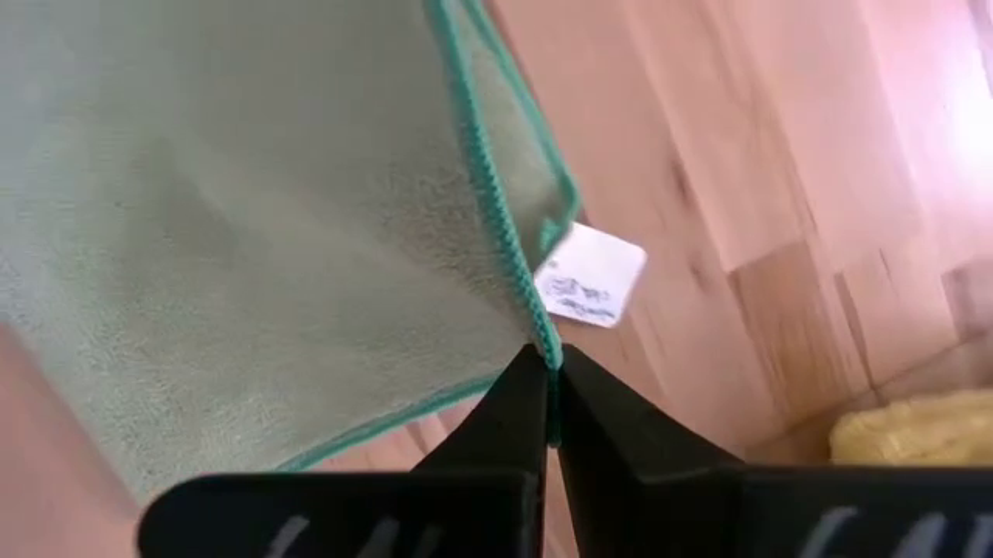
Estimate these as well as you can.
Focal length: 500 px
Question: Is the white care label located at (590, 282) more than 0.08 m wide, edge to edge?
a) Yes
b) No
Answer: b

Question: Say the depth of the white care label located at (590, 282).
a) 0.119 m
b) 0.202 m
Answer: b

